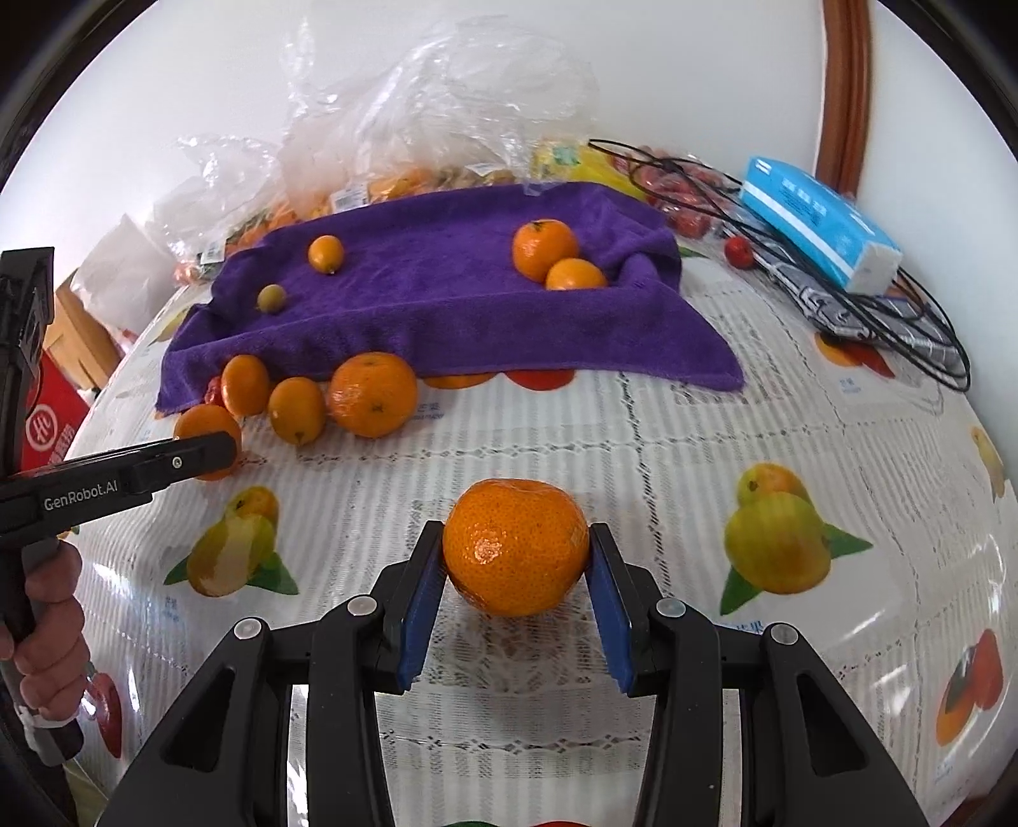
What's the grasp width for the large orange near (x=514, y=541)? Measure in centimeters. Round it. approximately 4 cm
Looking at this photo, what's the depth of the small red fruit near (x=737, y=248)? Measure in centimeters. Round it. approximately 26 cm
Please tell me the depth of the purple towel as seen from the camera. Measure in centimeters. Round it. approximately 26 cm
